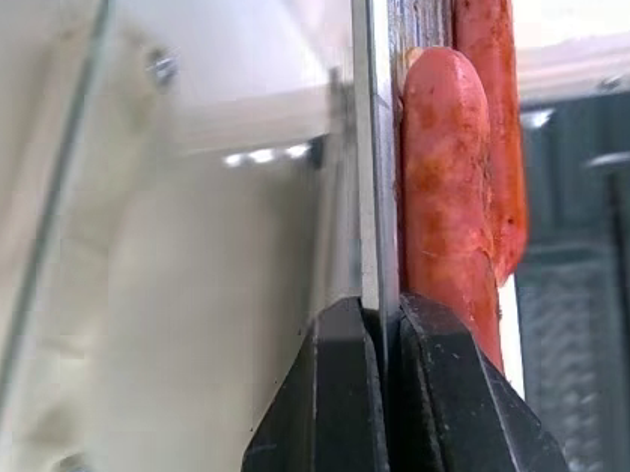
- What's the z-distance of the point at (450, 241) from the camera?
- 100 mm
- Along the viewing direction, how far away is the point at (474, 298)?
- 98 mm
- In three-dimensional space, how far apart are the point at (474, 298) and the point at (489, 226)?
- 14 mm
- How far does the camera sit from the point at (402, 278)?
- 101 mm
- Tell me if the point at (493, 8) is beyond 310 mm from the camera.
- no
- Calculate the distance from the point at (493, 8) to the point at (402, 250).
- 96 mm
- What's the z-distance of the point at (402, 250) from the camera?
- 102 mm
